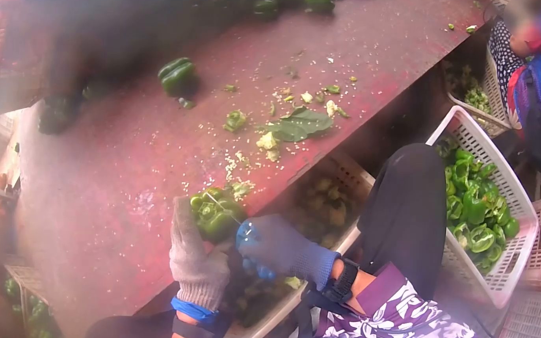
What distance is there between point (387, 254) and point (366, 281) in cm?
6.4

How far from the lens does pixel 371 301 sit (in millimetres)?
252

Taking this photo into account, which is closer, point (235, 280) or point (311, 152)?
point (311, 152)

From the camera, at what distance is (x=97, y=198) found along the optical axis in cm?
46.6

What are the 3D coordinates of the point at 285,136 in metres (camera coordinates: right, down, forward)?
(0.028, -0.060, 0.454)

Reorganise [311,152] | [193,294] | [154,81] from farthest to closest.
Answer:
[154,81]
[311,152]
[193,294]

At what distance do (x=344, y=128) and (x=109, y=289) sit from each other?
0.592 meters

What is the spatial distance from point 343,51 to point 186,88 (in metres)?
0.376

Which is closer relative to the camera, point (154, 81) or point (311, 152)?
point (311, 152)

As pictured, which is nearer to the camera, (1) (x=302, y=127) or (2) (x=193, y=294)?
(2) (x=193, y=294)

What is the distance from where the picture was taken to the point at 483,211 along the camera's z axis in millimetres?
454

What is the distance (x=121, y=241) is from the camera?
42.5 cm

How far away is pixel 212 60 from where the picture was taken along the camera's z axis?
1.834ft

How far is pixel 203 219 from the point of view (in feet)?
1.134

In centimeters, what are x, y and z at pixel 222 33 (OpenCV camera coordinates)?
(-12.6, -37.1, 57.5)

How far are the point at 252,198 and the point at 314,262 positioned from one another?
185mm

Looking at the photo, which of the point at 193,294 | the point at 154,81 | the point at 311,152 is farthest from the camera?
the point at 154,81

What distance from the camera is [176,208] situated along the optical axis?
0.316 meters

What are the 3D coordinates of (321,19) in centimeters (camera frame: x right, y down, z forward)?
(14.1, -42.4, 57.6)

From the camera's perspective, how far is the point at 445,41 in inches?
20.57

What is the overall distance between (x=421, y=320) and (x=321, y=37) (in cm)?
62.5

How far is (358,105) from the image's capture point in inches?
18.22

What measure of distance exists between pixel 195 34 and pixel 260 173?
0.450 m
